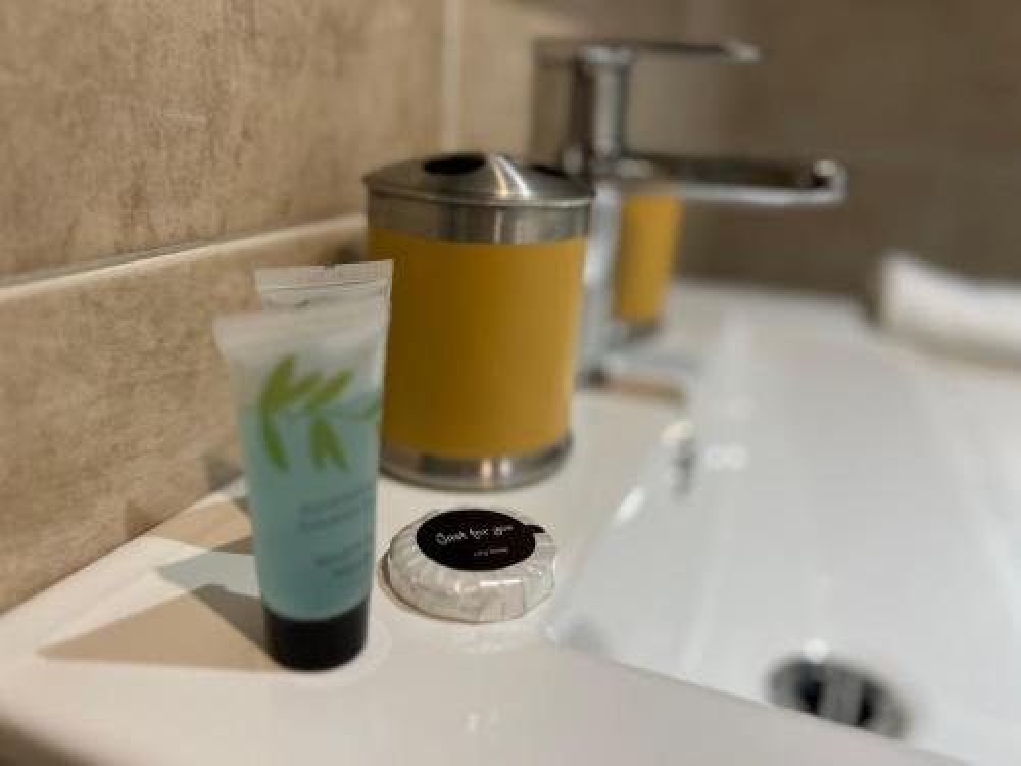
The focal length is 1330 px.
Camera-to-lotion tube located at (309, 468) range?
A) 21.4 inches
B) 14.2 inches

B

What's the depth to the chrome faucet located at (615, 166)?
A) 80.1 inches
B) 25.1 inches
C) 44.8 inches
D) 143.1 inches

B

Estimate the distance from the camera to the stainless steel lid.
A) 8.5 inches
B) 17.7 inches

B

